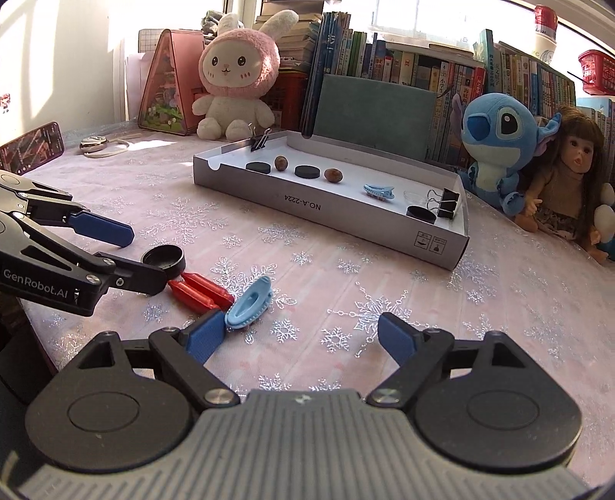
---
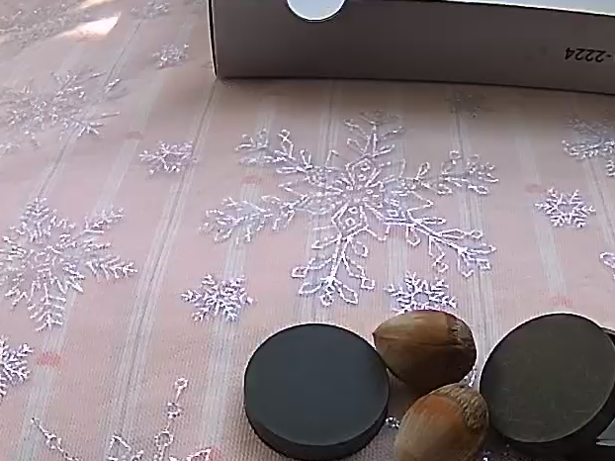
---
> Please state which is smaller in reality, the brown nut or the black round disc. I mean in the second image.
brown nut
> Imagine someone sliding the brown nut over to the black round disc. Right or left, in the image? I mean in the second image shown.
left
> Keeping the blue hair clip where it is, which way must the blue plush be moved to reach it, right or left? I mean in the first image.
left
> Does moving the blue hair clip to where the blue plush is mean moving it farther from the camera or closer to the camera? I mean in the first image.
farther
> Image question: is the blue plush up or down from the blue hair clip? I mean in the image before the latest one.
up
